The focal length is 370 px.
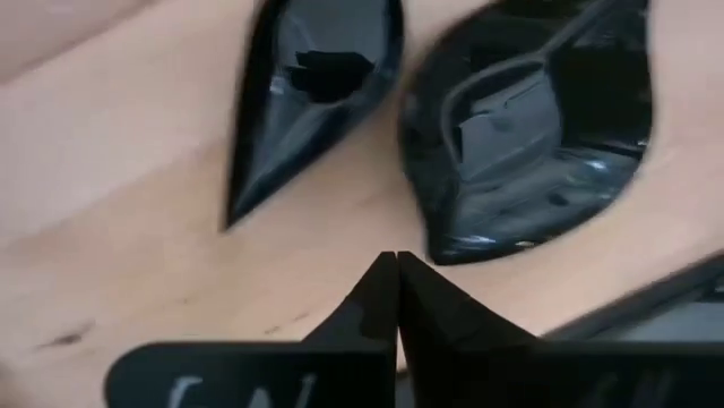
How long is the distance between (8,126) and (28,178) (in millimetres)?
18

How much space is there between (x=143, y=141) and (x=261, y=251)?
5.9 centimetres

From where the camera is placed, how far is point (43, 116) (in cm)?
12.5

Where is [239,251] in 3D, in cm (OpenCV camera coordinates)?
(-5.1, 1.8, 14.8)

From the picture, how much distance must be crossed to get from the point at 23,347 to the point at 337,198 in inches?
5.70

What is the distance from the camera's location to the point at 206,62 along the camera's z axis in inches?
4.94

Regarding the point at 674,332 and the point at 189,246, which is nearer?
the point at 189,246

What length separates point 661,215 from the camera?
16.3 cm

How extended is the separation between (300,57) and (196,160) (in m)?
0.056

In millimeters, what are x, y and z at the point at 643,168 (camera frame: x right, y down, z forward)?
(119, -17, 155)

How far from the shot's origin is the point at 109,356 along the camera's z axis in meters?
0.156

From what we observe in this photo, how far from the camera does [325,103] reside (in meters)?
0.116

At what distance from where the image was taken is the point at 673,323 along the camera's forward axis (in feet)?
0.601

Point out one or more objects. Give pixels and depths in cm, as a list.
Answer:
- teardrop plate (311, 91): 11.4 cm
- leaf plate (532, 126): 12.1 cm

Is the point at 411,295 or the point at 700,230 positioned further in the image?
the point at 700,230

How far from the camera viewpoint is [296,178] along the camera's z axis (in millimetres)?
141

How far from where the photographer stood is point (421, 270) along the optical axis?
0.296 ft

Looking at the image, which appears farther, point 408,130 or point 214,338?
point 214,338
